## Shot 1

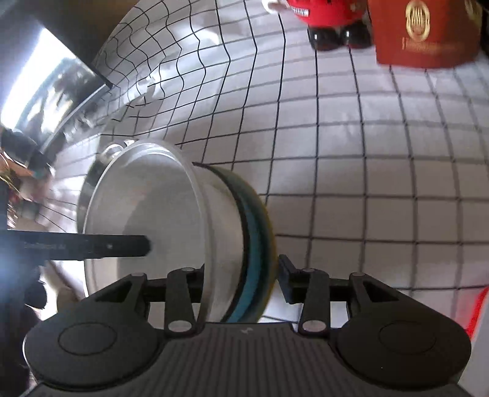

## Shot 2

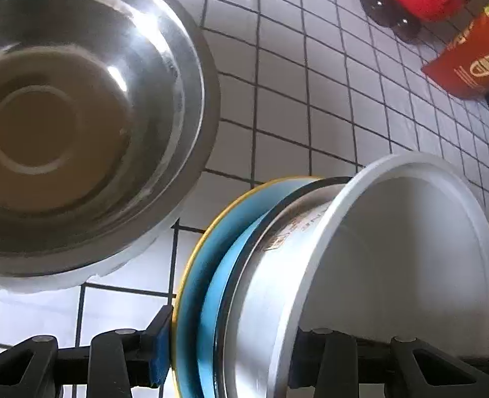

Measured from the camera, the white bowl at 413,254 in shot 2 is 16.4cm away.
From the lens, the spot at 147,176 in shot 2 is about 17.8cm away.
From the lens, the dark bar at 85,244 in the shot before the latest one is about 13.3cm away.
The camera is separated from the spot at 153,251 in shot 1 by 15.9cm.
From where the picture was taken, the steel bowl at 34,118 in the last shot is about 18.2cm away.
